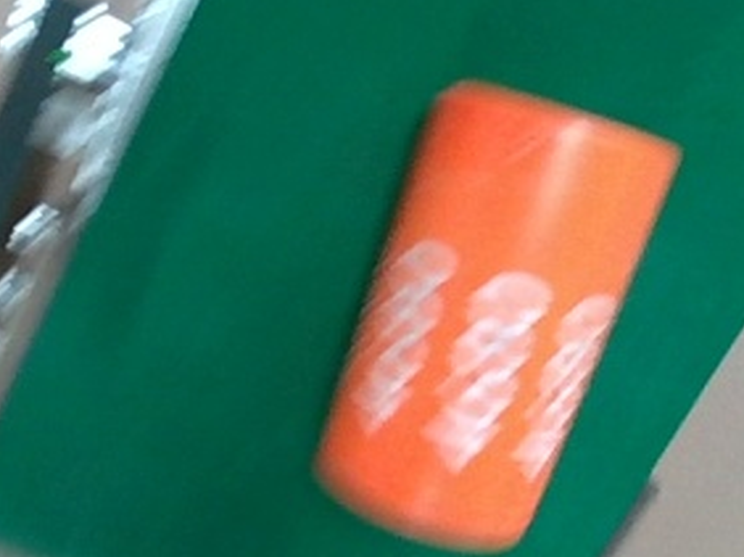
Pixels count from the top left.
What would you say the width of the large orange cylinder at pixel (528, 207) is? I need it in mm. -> 47 mm
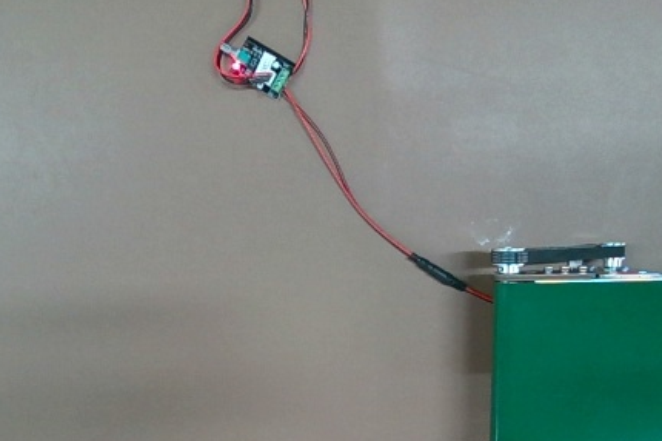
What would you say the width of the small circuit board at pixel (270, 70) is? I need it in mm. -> 33 mm
